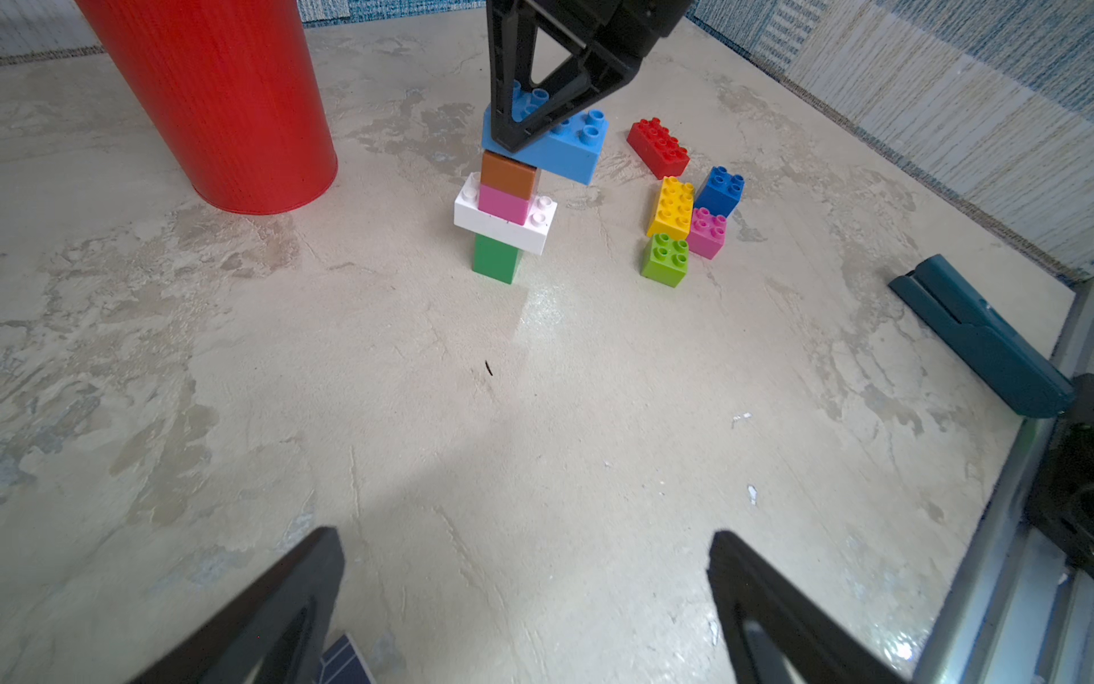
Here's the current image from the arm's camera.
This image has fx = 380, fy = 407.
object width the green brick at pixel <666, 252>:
3.6 centimetres.
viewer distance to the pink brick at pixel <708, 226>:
34.7 centimetres.
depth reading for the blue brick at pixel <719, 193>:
35.2 centimetres.
